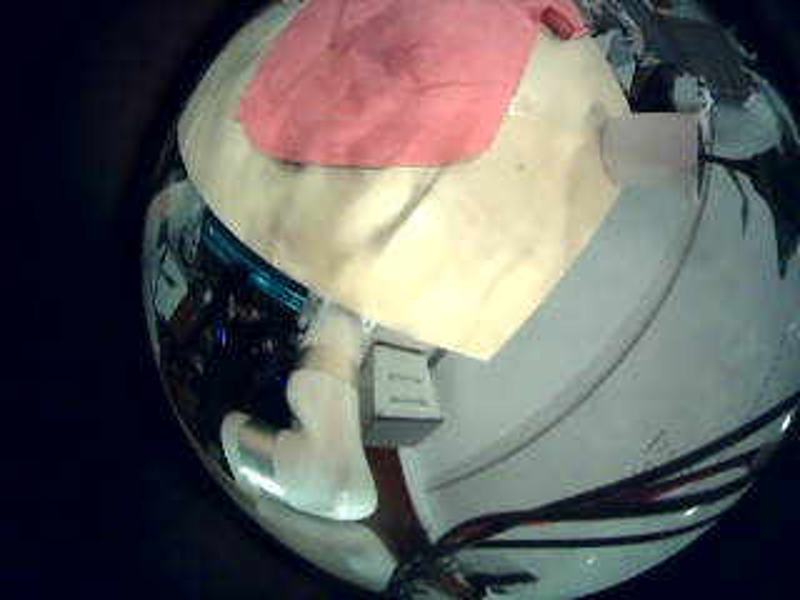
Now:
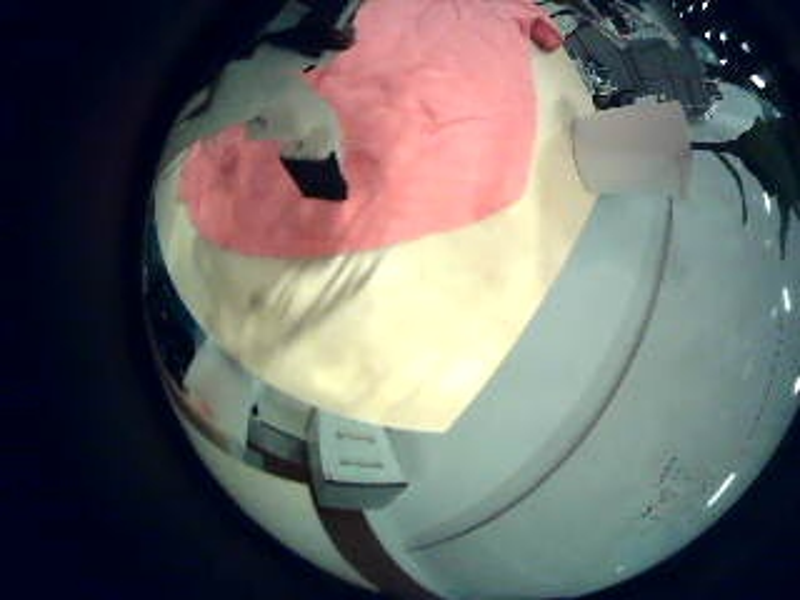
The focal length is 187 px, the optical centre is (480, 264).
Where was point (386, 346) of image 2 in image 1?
[462, 295]
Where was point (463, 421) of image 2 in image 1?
[497, 366]
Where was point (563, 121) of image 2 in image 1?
[593, 126]
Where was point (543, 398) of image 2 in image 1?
[565, 353]
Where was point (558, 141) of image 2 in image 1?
[587, 146]
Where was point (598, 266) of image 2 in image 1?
[629, 242]
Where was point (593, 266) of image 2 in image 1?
[624, 242]
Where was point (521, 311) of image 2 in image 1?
[549, 277]
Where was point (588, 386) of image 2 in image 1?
[604, 348]
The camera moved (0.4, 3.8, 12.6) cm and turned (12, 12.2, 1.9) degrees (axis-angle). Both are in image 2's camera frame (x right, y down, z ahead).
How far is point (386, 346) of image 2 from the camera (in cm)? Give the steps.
In image 1: (462, 295)
Lens distortion: too large to triangulate
Depth by eye ≈ 18.0 cm
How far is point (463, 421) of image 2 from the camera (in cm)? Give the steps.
In image 1: (497, 366)
Lens distortion: too large to triangulate
Depth by eye ≈ 65.6 cm
